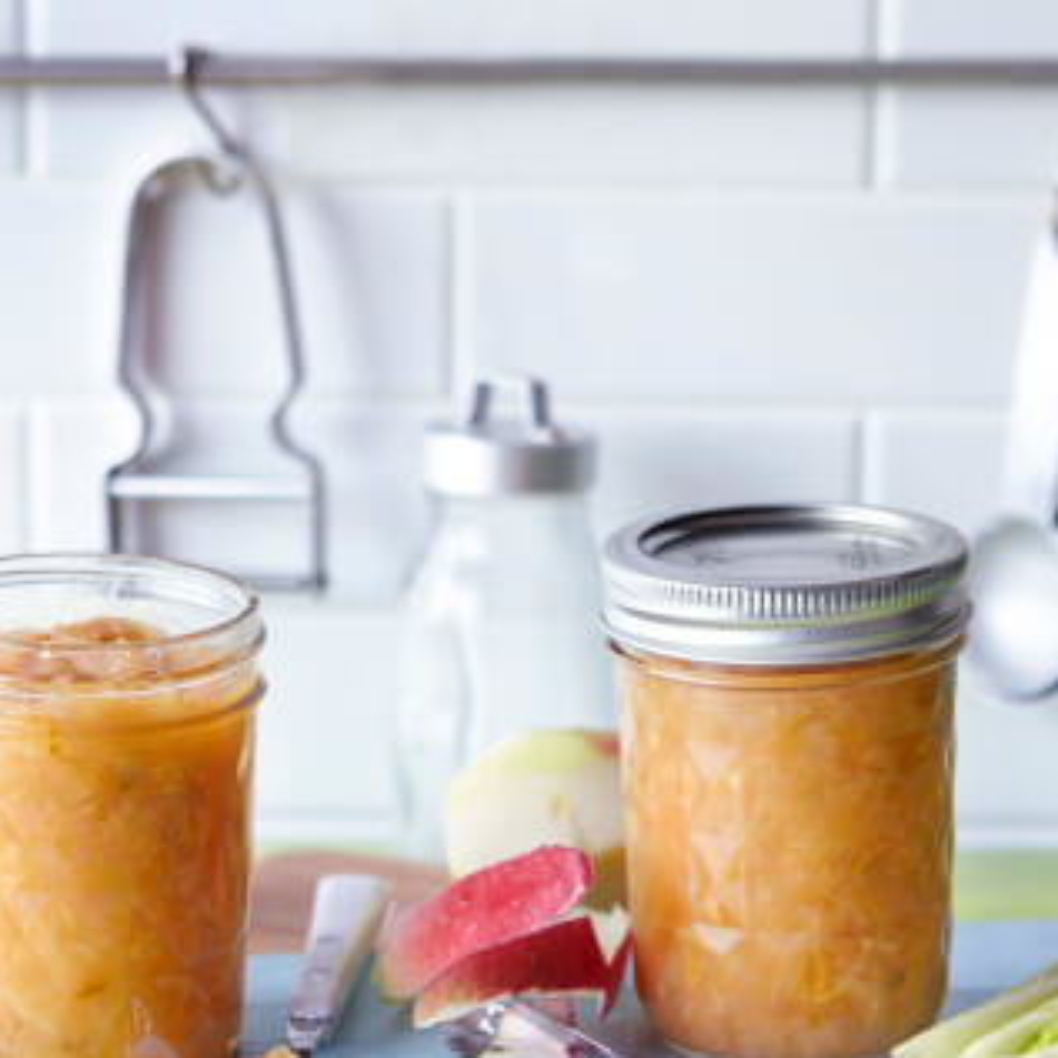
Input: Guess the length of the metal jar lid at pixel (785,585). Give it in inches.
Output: 2.8 inches
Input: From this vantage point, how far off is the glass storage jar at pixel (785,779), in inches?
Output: 30.2 inches
